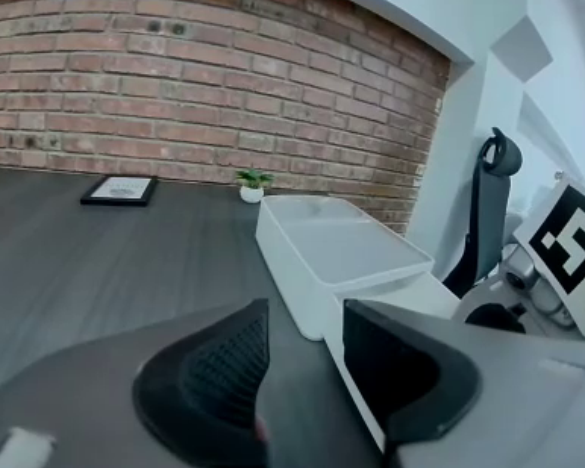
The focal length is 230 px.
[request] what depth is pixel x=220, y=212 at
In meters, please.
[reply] About 0.520 meters.
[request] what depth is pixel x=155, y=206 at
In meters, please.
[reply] About 0.481 meters.
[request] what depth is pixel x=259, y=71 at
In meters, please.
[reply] About 0.562 meters.
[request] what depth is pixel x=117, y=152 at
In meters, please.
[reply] About 0.554 meters.
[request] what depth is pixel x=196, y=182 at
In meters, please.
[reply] About 0.670 meters.
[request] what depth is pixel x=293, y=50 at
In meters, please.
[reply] About 0.553 meters.
